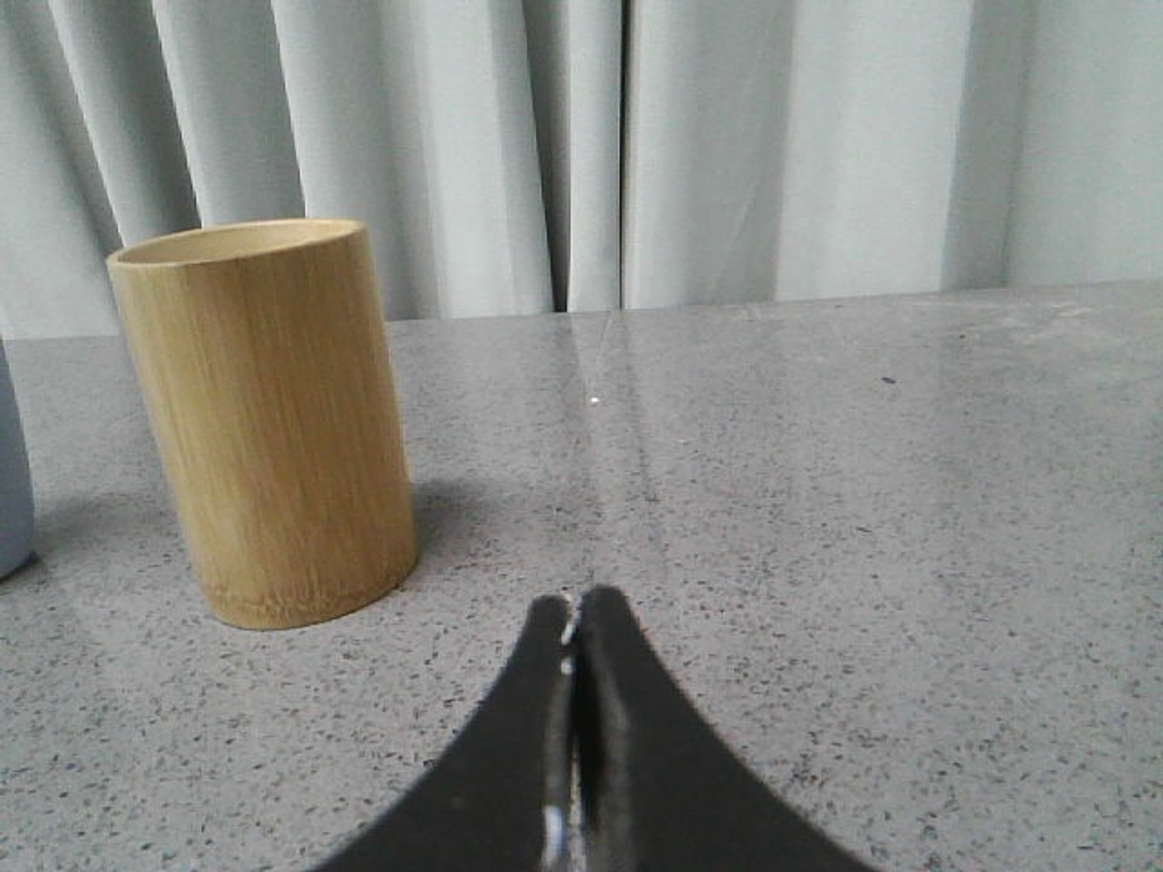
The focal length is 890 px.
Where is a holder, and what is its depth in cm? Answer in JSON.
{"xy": [269, 418], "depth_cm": 27.9}
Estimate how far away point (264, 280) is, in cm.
26.8
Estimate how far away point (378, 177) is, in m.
0.69
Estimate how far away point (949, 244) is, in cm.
64.3
